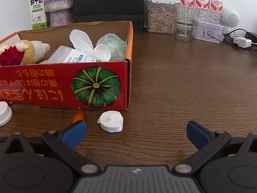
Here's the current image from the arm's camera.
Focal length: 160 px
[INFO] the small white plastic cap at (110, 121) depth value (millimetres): 175
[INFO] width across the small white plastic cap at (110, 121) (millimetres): 29
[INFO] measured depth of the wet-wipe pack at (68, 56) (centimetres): 19.4
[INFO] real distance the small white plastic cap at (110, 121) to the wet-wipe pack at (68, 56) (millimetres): 100
